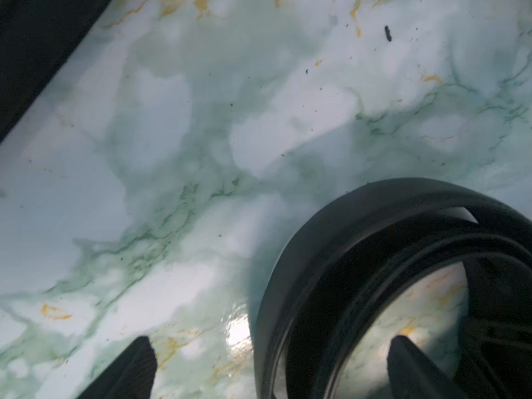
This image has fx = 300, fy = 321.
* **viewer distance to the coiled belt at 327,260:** 4.1 in.
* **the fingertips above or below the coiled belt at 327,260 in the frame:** Below.
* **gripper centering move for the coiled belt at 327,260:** Right 0.8 in, up 0.7 in.
